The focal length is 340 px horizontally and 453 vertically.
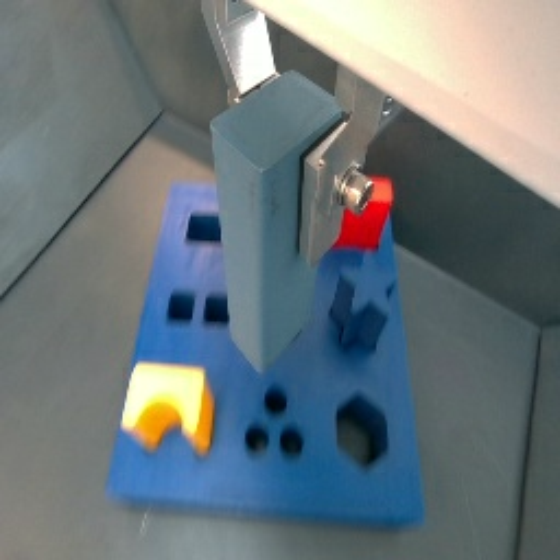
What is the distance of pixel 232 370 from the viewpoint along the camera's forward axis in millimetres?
280

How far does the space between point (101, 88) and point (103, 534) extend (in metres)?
0.379

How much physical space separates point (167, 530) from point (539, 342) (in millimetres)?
382

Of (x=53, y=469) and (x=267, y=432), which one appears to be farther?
(x=53, y=469)

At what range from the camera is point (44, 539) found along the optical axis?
0.274 meters

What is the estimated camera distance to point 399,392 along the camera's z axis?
274 mm

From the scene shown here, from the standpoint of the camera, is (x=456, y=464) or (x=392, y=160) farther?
(x=392, y=160)

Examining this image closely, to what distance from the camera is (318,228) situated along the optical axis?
124 mm

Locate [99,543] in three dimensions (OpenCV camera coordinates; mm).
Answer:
(-141, 160, 273)

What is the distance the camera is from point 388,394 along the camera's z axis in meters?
0.273

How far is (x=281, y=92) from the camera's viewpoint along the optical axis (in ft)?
0.389

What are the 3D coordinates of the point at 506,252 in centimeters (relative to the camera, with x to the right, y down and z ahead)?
(23.2, -2.0, 33.7)

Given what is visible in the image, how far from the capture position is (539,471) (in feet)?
0.940

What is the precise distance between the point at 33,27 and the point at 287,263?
42.6 cm

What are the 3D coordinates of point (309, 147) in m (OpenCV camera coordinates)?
(0.012, -0.032, 0.111)

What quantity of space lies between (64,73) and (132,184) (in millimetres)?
122

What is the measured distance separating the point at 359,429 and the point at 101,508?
0.227 metres

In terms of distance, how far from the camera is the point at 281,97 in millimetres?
117

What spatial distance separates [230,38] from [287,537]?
0.274 metres

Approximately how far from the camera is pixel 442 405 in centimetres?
32.1

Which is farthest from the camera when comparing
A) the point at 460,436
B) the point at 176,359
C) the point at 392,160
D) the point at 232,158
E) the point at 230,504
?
the point at 392,160

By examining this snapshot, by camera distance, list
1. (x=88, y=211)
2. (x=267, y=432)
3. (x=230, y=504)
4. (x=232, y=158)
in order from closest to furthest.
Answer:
(x=232, y=158), (x=230, y=504), (x=267, y=432), (x=88, y=211)

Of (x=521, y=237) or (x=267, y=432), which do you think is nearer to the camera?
(x=267, y=432)
